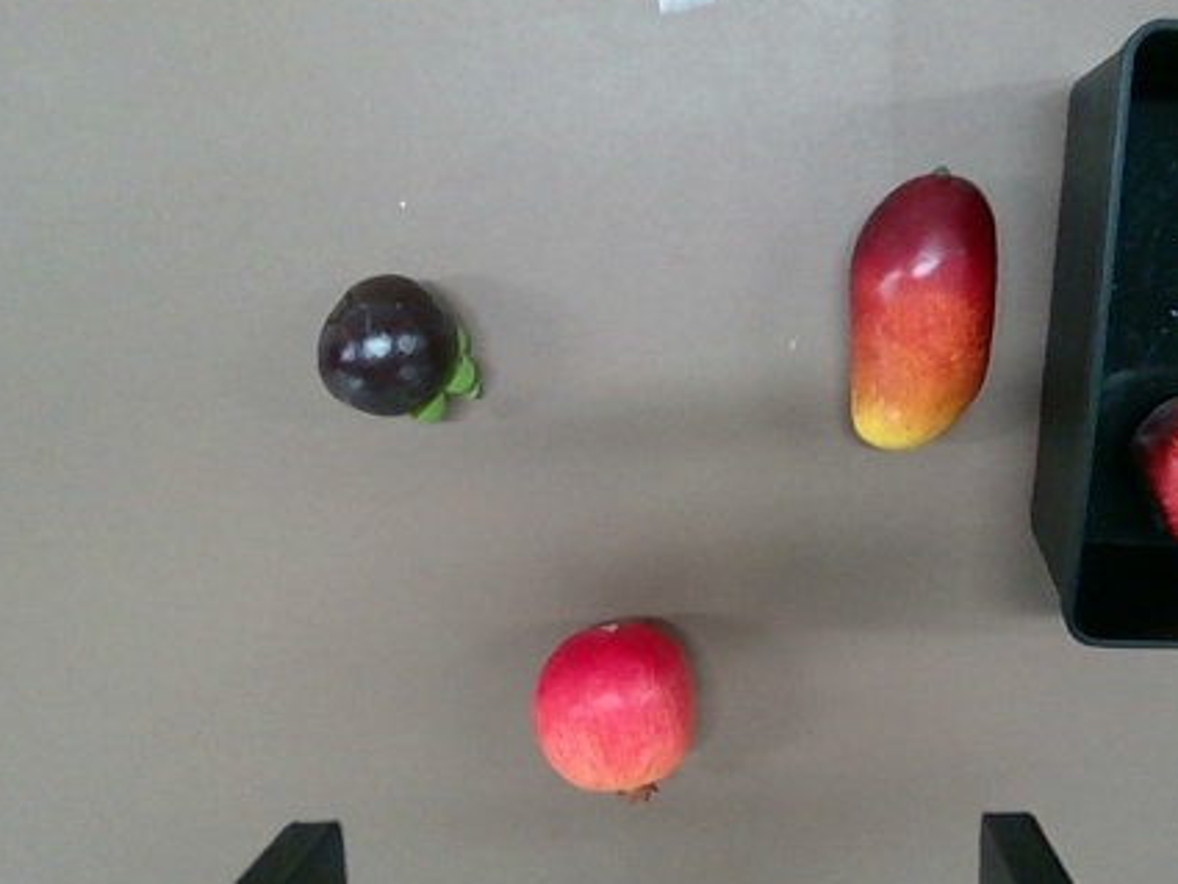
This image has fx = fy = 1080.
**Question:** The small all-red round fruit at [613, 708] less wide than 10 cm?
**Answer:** yes

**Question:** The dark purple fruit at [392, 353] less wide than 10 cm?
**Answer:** yes

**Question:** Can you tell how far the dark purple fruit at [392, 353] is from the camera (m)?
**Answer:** 0.455 m or so.

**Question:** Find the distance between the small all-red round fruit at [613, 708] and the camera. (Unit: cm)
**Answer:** 48.1 cm from the camera.

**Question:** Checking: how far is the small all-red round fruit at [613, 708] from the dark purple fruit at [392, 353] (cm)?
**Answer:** It comes to 18.3 cm.

